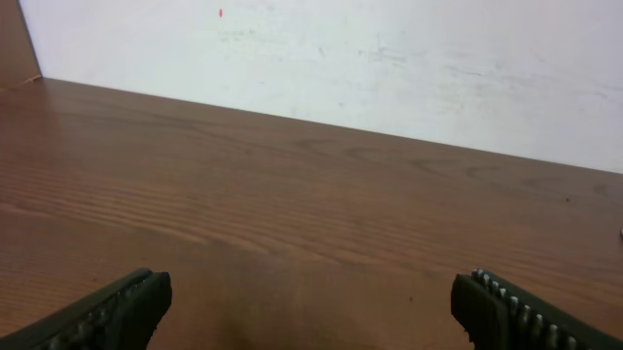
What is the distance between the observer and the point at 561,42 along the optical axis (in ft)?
1.681

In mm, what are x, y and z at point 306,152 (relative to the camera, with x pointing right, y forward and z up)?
(-13, 510, 38)

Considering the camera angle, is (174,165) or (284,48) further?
(284,48)

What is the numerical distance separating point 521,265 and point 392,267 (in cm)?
15.9

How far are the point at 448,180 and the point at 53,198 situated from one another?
521 mm

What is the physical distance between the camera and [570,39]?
1.670 ft

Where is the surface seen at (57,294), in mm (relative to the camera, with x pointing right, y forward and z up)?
(-205, 250, -95)

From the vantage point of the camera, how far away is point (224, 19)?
0.535 meters

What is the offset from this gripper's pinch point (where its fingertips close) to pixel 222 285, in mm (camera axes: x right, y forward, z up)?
(-80, 184, -64)

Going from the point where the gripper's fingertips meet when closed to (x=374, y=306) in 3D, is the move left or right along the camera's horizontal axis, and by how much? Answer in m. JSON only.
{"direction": "right", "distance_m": 0.055}

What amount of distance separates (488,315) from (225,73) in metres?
0.586

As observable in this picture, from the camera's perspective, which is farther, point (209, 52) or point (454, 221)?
point (209, 52)

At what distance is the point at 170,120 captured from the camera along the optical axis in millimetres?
536

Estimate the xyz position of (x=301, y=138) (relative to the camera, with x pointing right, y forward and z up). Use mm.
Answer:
(-22, 548, 64)

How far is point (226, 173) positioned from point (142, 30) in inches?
13.36

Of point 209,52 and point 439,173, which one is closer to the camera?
point 439,173

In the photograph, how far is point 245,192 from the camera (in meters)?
0.396

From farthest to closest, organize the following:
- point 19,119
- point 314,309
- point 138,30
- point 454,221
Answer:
point 138,30 → point 19,119 → point 454,221 → point 314,309

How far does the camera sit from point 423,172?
0.510 metres

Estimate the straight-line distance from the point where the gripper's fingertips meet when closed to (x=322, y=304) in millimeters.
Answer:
200

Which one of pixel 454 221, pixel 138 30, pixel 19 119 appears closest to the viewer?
pixel 454 221

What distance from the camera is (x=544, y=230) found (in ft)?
1.387

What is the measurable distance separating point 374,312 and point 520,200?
1.122 feet

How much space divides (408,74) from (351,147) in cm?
16.4

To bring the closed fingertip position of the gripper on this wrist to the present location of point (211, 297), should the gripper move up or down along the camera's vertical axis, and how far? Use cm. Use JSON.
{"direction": "down", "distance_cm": 7.0}

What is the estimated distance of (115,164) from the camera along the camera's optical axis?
0.406 m

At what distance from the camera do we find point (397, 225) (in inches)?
15.29
